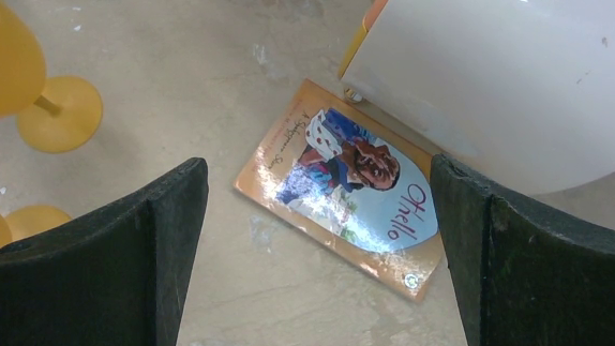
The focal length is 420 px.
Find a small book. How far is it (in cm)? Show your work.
Location: (330, 170)
Opposite edges: (325, 245), (394, 134)
Apparent size = √((394 − 325)² + (245 − 134)²) = 131 px
Physical size ≈ 12.7 cm
Depth = focal length × physical size ÷ apparent size = 420 × 12.7 ÷ 131 = 40.7 cm
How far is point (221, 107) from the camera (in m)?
0.412
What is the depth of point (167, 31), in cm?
42.7
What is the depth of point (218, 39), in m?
0.432
